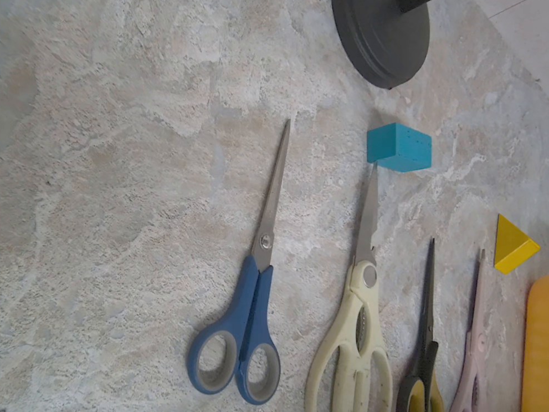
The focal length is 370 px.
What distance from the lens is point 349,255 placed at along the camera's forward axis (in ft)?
0.97

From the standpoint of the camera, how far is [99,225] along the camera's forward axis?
17.1 cm

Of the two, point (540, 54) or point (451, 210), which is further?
point (540, 54)

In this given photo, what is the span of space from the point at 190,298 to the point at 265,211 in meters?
0.07

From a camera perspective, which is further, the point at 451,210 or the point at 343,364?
the point at 451,210

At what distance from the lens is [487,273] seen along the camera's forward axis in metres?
0.44

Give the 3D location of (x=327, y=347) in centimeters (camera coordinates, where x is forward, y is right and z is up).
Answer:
(26.1, 3.3, -9.0)

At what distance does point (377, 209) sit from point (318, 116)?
91mm

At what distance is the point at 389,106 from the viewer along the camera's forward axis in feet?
1.14

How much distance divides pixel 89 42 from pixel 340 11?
0.20 metres

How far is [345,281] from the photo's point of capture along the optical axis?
291 mm

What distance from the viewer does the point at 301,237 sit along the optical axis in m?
0.26

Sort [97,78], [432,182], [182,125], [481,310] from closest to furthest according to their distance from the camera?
[97,78]
[182,125]
[432,182]
[481,310]

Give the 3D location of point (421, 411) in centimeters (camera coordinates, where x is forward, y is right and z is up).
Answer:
(32.4, 11.4, -15.5)

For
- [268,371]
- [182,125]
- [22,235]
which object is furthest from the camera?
[268,371]

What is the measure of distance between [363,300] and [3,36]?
26.7 centimetres

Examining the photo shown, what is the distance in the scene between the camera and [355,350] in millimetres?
272

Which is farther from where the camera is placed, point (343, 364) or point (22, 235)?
point (343, 364)

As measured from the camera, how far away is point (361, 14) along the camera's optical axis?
0.987 feet

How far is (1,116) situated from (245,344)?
17.0 cm

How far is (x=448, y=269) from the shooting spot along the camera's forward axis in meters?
0.39

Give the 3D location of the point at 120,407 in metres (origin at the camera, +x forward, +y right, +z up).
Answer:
(0.170, -0.077, -0.094)

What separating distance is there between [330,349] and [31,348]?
184 millimetres
